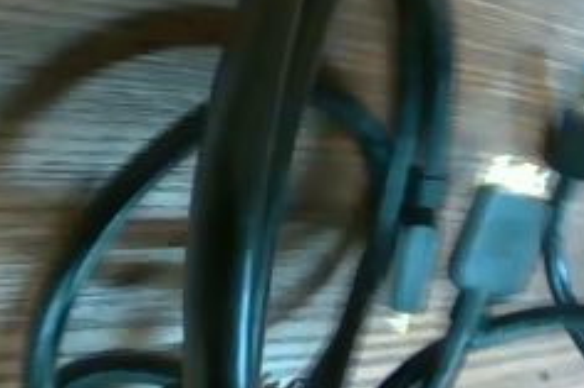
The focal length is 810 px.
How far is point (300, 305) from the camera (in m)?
0.177
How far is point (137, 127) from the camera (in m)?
0.132
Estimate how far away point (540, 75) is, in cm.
18.9
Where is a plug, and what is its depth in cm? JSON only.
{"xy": [493, 260], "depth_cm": 18.8}
